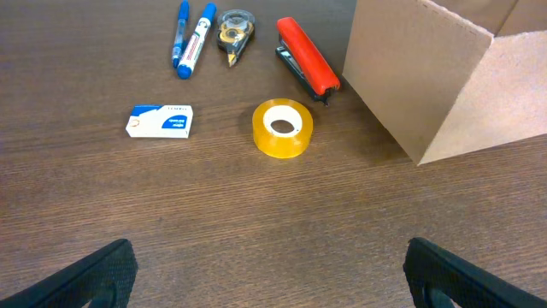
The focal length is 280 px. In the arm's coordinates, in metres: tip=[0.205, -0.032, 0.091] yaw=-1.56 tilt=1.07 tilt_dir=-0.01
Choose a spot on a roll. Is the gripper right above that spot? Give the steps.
Roll: at (282, 145)
Going straight down, the gripper lands at: (266, 298)
Gap right in the image ≈ 0.010 m
Gap up in the image ≈ 0.115 m
Image right, in the arm's axes = (cos(yaw), sin(yaw)) = (cos(-1.56), sin(-1.56)) = (0.011, -1.000)
Image up, in the arm's axes = (-sin(yaw), cos(yaw)) = (1.000, 0.011)
Move = gap right × image right + gap up × image up = 0.010 × (0.011, -1.000) + 0.115 × (1.000, 0.011) = (0.115, -0.009) m
Target = tip + move = (0.205, -0.032) + (0.115, -0.009) = (0.320, -0.041) m
Distance to move = √(0.115² + (-0.009)²) = 0.115 m
Lined up (within 0.02 m)? 0.115 ≥ 0.02, so no
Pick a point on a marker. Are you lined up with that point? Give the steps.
Marker: at (191, 55)
Going straight down, the gripper lands at: (266, 298)
Gap right in the image ≈ -0.087 m
Gap up in the image ≈ 0.231 m
Image right, in the arm's axes = (cos(yaw), sin(yaw)) = (cos(-1.56), sin(-1.56)) = (0.011, -1.000)
Image up, in the arm's axes = (-sin(yaw), cos(yaw)) = (1.000, 0.011)
Move = gap right × image right + gap up × image up = -0.087 × (0.011, -1.000) + 0.231 × (1.000, 0.011) = (0.230, 0.090) m
Target = tip + move = (0.205, -0.032) + (0.230, 0.090) = (0.435, 0.058) m
Distance to move = √(0.230² + 0.090²) = 0.247 m
Lined up (within 0.02 m)? 0.247 ≥ 0.02, so no
